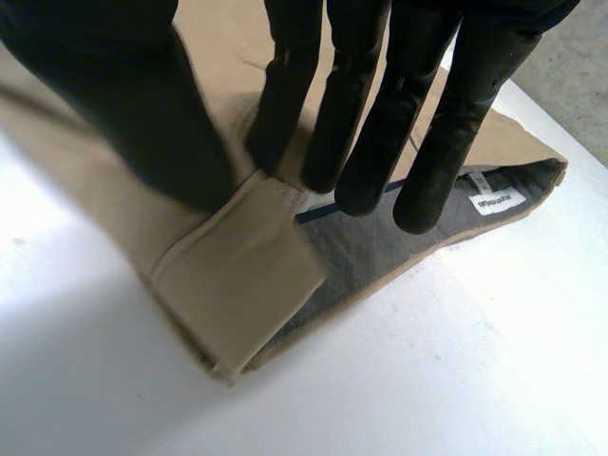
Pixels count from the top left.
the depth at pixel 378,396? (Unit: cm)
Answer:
14.2
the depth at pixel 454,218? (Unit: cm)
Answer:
24.7
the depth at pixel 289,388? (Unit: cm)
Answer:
12.8
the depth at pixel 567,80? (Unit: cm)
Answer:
58.3
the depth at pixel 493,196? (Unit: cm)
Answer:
29.0
